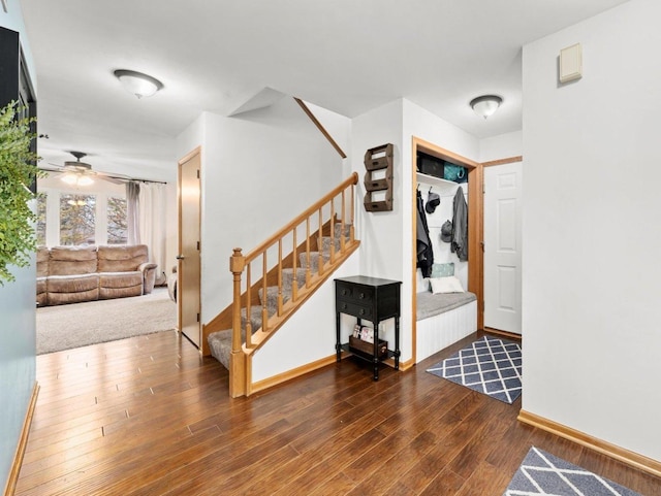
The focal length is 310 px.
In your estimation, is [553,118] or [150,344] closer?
[553,118]

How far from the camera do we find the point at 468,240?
3.99m

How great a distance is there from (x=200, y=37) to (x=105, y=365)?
285 centimetres

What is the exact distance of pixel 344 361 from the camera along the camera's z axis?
2.98 meters

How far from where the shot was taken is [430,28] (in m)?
1.87

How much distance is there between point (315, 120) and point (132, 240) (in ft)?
17.9

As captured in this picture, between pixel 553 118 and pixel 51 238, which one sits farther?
pixel 51 238

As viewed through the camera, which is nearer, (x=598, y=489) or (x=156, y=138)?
(x=598, y=489)

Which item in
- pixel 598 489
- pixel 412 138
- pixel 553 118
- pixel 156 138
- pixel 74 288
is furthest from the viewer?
pixel 74 288

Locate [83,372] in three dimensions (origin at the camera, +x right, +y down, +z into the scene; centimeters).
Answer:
(-214, 108, 273)

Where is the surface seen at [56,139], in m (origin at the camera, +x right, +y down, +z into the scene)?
(-3.67, -1.45, 4.21)

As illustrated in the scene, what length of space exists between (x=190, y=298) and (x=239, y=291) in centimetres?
153

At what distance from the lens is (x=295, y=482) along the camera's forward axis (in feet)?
4.98

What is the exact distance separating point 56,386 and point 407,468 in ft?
8.85

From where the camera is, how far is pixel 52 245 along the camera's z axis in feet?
20.0

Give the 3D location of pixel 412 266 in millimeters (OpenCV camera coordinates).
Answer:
(756, 171, 2896)

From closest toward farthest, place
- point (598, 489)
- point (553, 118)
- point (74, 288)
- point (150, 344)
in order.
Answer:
point (598, 489) < point (553, 118) < point (150, 344) < point (74, 288)

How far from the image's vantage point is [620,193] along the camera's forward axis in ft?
5.50

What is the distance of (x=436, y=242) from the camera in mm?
4105

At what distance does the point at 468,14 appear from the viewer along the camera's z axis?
175 cm

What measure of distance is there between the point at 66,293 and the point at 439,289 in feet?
20.2

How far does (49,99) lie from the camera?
295 centimetres

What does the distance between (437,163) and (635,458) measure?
2947 millimetres
